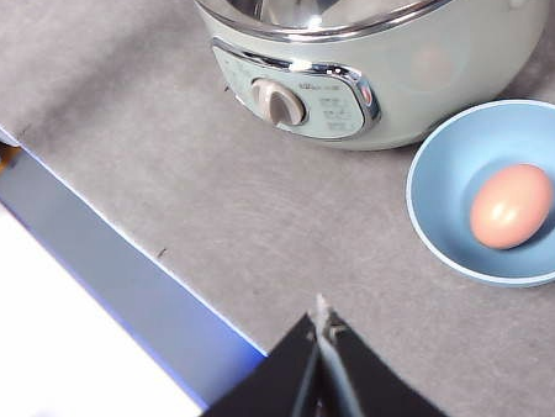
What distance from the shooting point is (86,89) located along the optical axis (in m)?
0.564

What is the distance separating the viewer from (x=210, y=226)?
0.447 m

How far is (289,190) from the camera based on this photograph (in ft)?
1.434

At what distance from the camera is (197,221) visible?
45.3cm

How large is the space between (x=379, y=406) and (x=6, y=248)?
49.7 centimetres

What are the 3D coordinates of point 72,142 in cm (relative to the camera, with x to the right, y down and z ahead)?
(-19.0, -6.1, 53.9)

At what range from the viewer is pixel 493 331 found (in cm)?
34.0

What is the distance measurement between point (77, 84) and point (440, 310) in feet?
1.371

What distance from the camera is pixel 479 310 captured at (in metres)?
0.348

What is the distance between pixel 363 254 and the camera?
39.3 cm

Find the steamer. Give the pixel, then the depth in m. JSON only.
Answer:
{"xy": [411, 61], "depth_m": 0.322}

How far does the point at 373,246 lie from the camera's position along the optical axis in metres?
0.393

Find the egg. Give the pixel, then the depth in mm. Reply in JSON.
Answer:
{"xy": [512, 205], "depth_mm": 329}

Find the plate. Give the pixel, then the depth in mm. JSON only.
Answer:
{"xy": [448, 233], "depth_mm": 356}

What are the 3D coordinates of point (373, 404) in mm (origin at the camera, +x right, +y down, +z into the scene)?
(15, 31, 86)

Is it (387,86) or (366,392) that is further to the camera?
(387,86)

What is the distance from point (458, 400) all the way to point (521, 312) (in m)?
0.068

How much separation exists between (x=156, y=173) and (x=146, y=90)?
95 millimetres

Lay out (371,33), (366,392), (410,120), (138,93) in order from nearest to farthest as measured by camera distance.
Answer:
(366,392), (371,33), (410,120), (138,93)

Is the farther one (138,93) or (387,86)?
(138,93)
